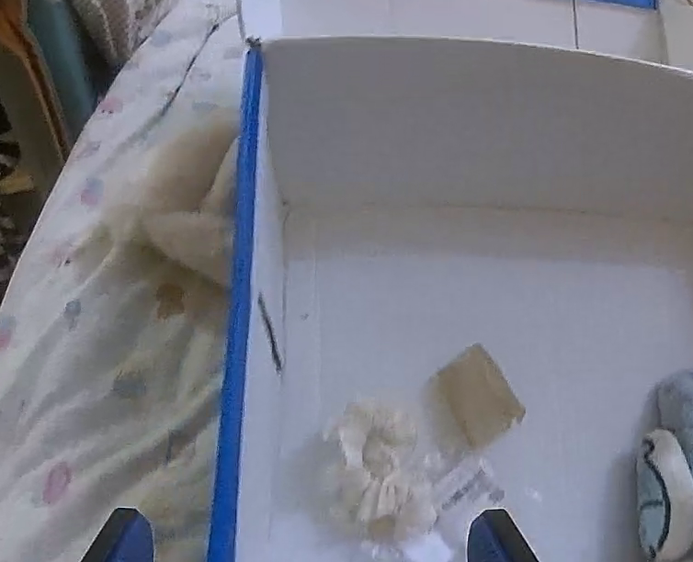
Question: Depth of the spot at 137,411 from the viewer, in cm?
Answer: 28.7 centimeters

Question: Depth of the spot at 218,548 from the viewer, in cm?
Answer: 13.9 centimeters

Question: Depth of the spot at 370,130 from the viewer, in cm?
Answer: 28.4 centimeters

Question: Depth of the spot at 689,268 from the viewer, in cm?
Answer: 31.9 centimeters

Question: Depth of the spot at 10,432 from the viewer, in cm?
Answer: 27.0 centimeters

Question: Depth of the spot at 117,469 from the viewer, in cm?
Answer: 25.9 centimeters

